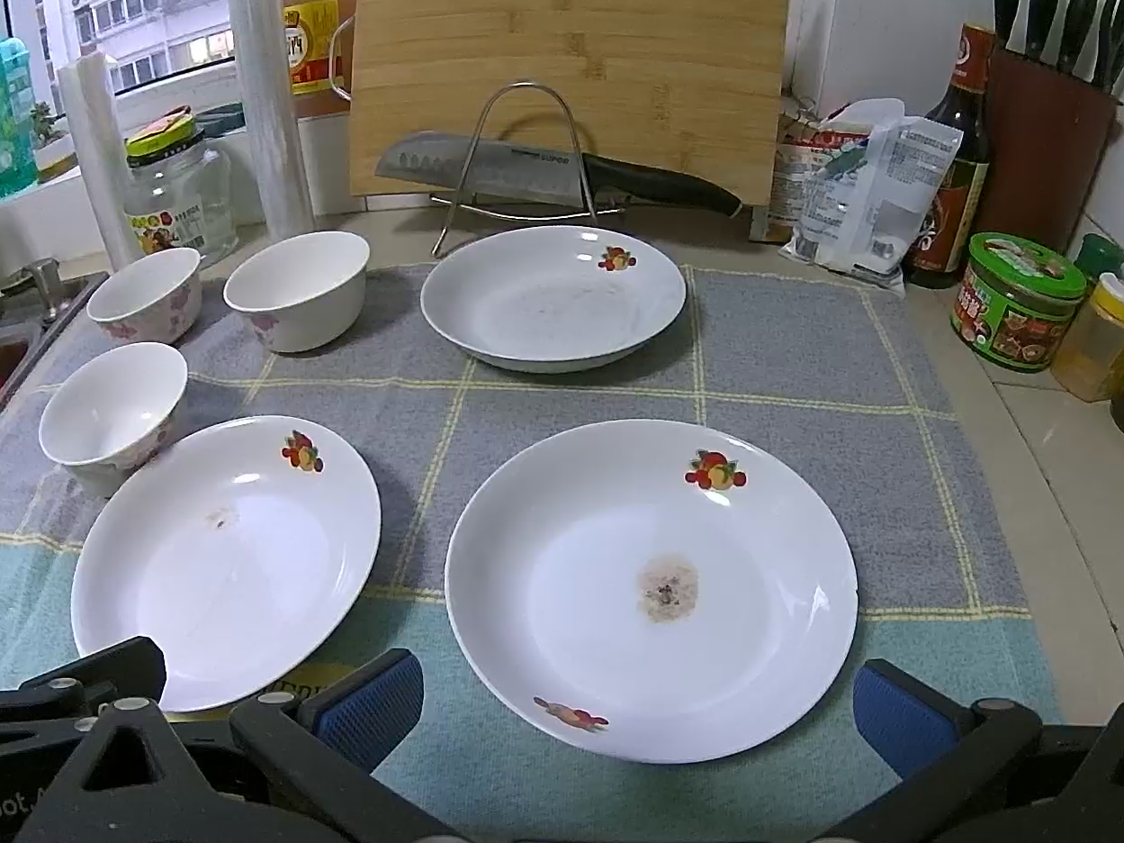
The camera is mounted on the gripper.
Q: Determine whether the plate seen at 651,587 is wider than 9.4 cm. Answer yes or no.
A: yes
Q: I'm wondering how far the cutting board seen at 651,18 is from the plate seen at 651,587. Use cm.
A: 43.6 cm
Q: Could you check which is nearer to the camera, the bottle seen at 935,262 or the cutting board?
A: the cutting board
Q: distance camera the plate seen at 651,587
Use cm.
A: 31.3 cm
